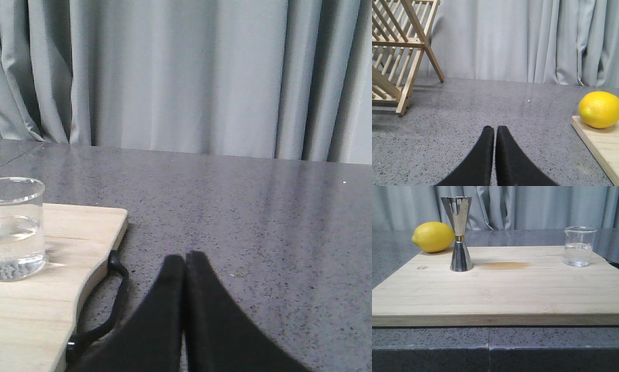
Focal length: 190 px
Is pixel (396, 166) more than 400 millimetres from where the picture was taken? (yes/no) No.
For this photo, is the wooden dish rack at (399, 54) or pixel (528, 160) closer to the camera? In the depth comparison of the wooden dish rack at (399, 54) and pixel (528, 160), the closer one is pixel (528, 160).
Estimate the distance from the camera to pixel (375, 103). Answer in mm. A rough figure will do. Pixel (375, 103) has a depth from the camera of 458 millimetres.
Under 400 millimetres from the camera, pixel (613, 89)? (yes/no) No.
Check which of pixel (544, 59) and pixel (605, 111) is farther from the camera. Of pixel (544, 59) and pixel (605, 111), the camera is farther from pixel (544, 59).
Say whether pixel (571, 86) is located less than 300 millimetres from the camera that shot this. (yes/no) No.
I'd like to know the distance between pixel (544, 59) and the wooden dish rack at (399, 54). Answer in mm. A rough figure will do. The distance of pixel (544, 59) from the wooden dish rack at (399, 54) is about 469 millimetres.
